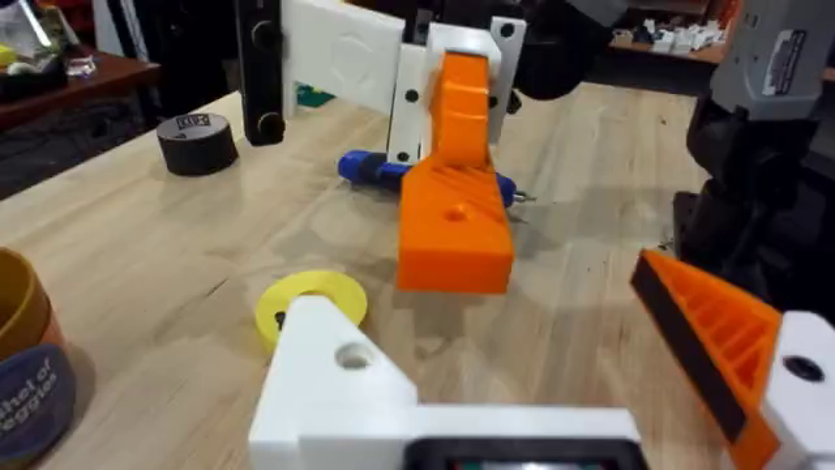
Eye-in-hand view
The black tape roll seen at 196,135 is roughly 0.082 m across.
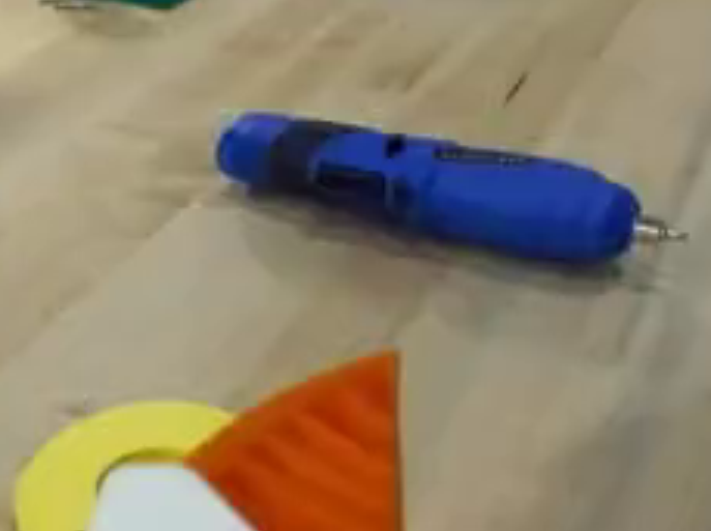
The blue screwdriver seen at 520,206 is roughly 0.042 m across.
